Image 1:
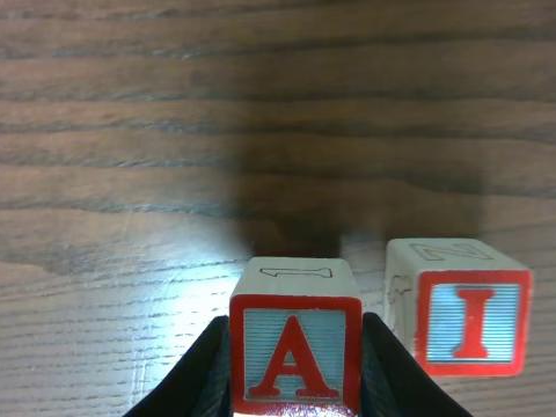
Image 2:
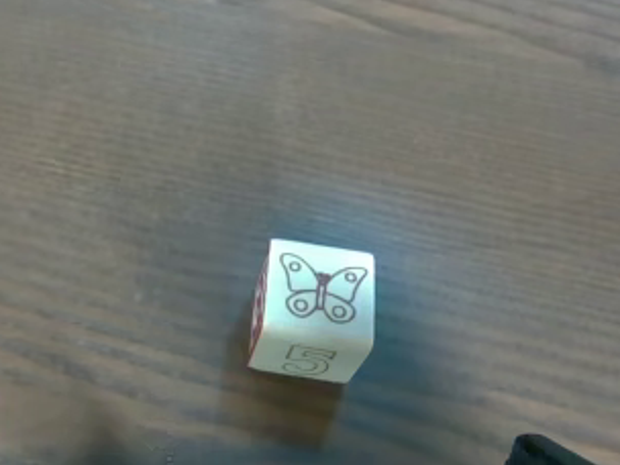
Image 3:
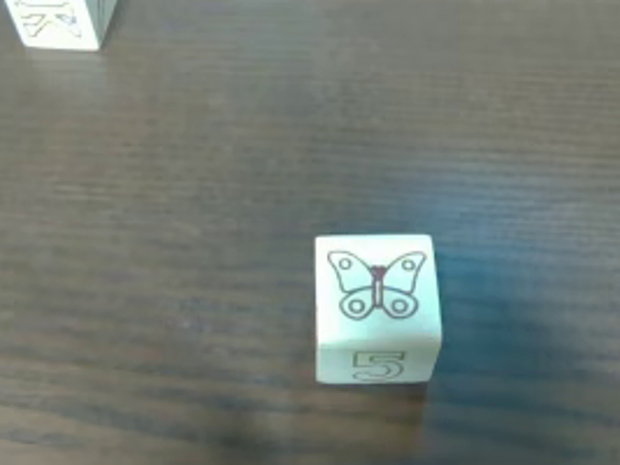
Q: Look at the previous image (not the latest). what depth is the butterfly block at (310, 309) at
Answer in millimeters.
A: That's 180 mm.
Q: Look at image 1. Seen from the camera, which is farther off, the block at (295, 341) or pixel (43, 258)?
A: Pixel (43, 258).
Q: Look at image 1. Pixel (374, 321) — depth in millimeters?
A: I'd estimate 83 mm.
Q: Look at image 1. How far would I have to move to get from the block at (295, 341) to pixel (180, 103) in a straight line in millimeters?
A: Around 79 mm, point to point.
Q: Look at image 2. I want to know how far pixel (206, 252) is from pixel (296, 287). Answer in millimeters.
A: It comes to 49 mm.
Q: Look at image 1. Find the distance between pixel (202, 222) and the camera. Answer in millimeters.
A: It's about 124 mm away.
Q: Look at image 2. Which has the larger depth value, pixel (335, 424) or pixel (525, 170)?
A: Pixel (525, 170) is further.
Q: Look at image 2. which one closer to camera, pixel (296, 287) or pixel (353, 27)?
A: The closer one is pixel (296, 287).
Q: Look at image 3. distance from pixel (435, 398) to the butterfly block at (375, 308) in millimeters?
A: They're about 39 mm apart.
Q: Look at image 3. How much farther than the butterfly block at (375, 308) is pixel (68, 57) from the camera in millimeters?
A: Pixel (68, 57) is farther by 88 mm.
